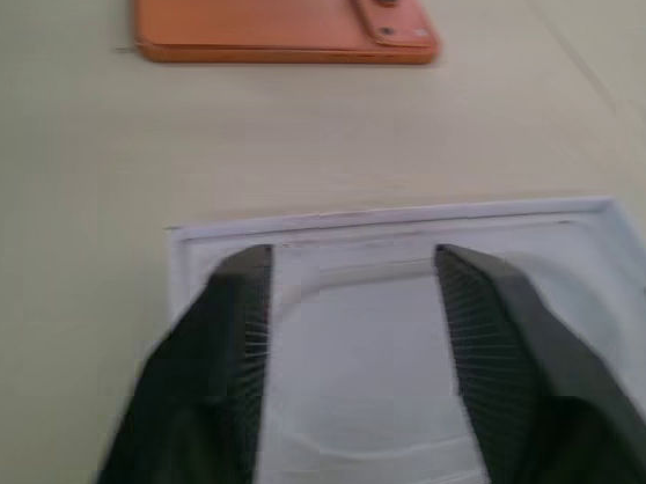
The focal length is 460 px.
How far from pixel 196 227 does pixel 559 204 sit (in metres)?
0.164

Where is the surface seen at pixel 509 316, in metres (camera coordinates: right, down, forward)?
(0.027, 0.011, 0.068)

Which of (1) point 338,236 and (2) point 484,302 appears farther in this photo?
(1) point 338,236

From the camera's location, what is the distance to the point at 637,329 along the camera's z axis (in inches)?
7.29

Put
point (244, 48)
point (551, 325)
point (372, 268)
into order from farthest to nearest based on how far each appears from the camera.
point (244, 48) → point (372, 268) → point (551, 325)

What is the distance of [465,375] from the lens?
0.269 feet

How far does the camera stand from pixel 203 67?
0.721 ft

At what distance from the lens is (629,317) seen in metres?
0.188

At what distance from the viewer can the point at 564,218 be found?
0.210 metres

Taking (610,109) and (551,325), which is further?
(610,109)

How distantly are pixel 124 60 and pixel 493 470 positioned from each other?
0.222 m

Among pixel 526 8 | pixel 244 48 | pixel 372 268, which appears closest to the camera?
pixel 372 268

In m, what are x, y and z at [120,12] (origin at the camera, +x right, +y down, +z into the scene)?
(-0.105, -0.120, 0.231)

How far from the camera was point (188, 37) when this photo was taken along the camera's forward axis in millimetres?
217

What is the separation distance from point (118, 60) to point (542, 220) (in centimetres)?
21.0

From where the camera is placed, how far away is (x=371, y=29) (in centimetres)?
24.9

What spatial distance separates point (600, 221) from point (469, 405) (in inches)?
6.80

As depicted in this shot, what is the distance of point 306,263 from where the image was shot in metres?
0.167

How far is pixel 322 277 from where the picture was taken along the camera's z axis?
165mm

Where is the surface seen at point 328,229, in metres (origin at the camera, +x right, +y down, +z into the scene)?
(0.002, -0.005, 0.178)

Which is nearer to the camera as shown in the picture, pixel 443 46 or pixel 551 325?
pixel 551 325

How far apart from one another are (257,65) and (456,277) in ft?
0.589
